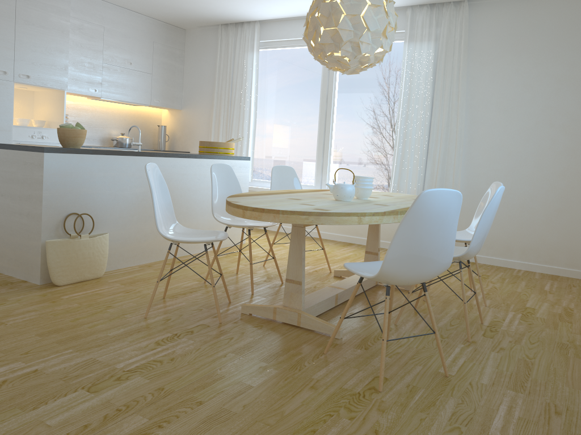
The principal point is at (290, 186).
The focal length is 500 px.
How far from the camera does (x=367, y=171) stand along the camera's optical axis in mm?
5955

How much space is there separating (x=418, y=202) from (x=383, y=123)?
12.6ft

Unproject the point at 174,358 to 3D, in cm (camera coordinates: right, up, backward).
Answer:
(-55, -82, -239)

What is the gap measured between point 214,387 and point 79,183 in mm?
2128

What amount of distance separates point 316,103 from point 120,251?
3.22 m

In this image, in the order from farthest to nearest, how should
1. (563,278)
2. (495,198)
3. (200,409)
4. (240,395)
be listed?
(563,278)
(495,198)
(240,395)
(200,409)

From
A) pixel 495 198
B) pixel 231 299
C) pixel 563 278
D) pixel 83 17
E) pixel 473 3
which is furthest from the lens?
pixel 83 17

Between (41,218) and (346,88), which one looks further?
(346,88)

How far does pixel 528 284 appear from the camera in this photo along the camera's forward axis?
4421 millimetres

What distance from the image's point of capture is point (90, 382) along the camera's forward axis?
6.88ft

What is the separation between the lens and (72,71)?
575 cm

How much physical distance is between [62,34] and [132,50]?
3.80 feet

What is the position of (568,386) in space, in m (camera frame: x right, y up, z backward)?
(1.31, -0.94, -2.37)

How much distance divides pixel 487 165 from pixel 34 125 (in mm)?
4882

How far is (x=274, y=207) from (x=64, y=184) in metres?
1.80

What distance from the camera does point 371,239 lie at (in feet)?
13.2

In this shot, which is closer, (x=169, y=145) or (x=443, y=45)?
(x=443, y=45)

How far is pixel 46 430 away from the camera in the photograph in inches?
68.3

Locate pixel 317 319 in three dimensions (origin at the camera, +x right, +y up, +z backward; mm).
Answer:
(154, -762, -2867)

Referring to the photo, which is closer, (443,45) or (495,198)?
(495,198)

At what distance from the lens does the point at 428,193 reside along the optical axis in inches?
83.6

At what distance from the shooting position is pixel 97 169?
3773 millimetres

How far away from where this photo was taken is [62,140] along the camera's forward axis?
367 centimetres
